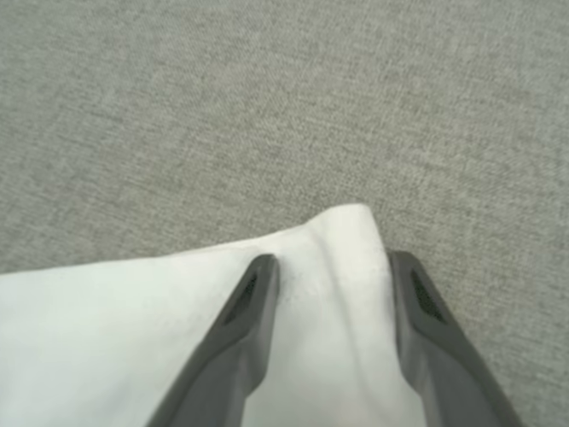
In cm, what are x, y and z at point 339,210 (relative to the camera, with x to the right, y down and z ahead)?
(1.4, -0.1, 10.7)

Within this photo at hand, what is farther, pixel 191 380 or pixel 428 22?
pixel 428 22

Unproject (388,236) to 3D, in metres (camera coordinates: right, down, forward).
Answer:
(0.026, 0.006, 0.104)

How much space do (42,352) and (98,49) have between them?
3.64 inches

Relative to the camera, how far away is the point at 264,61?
5.08 inches

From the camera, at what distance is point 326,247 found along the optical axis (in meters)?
0.104

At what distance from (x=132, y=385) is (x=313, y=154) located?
73 mm

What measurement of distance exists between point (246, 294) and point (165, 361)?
0.096 ft

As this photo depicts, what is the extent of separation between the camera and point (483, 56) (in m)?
0.120

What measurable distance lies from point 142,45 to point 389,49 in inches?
3.02

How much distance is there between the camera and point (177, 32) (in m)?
0.137

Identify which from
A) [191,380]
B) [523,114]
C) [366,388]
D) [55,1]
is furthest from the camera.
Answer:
[55,1]

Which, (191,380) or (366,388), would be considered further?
(366,388)

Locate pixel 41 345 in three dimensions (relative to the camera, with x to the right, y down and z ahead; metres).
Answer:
(-0.060, 0.033, 0.106)

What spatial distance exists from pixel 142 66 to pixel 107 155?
0.102 feet

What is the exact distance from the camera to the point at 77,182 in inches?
4.80

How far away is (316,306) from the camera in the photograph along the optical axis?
10.0cm

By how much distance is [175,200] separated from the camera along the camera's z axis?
0.379ft

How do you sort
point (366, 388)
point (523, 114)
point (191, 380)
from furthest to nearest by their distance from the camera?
point (523, 114), point (366, 388), point (191, 380)

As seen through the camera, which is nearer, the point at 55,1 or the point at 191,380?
the point at 191,380

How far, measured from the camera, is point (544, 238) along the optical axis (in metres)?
0.098

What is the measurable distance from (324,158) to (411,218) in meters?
0.028

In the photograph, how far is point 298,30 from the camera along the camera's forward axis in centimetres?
13.2
